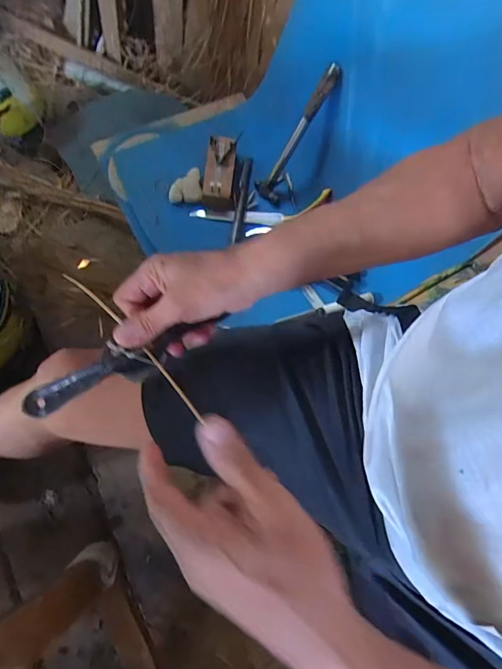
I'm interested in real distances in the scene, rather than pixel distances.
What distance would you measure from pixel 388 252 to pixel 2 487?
77.1 cm

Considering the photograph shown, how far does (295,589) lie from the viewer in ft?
0.636

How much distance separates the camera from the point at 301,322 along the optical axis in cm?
46.7

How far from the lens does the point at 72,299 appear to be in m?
0.849

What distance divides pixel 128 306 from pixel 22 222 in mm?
840

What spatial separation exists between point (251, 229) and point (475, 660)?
2.227ft

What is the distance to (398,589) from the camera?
33.8 centimetres

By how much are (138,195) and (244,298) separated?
523mm

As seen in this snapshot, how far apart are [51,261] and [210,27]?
681 mm

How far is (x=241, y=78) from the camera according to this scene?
1.015 metres

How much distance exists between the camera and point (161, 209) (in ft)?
2.526

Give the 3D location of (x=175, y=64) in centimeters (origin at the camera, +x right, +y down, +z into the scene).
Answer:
(-21.2, -74.5, 113.1)

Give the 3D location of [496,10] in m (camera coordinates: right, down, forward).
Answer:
(0.370, -0.490, 0.644)

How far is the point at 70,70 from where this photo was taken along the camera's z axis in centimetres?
126.9

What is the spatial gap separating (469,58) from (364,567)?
0.792m

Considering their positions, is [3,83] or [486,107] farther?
[3,83]

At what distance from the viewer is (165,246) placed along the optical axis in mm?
760

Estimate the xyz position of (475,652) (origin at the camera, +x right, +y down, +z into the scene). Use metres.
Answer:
(0.173, 0.246, 0.306)

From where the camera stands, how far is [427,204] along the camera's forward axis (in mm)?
340

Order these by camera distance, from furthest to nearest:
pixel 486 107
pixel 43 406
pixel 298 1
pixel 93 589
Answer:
pixel 486 107 > pixel 298 1 > pixel 93 589 > pixel 43 406

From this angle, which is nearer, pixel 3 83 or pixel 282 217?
pixel 282 217

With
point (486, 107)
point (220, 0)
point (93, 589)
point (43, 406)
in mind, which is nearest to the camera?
point (43, 406)

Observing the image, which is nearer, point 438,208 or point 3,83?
point 438,208
